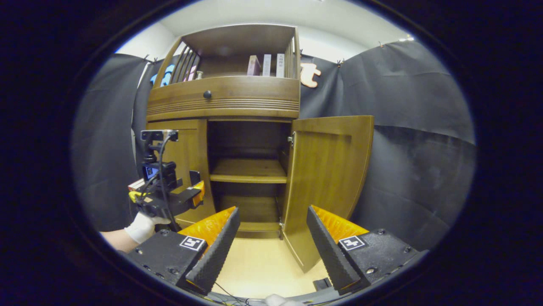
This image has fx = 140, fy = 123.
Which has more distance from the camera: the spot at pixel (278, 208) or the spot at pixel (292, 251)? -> the spot at pixel (278, 208)
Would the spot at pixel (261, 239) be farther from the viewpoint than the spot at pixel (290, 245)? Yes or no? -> yes
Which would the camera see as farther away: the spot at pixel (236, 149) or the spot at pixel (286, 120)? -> the spot at pixel (236, 149)
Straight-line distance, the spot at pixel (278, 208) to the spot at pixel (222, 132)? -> 56 centimetres
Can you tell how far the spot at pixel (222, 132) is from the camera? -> 73 centimetres
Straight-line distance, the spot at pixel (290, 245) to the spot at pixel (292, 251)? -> 3 centimetres
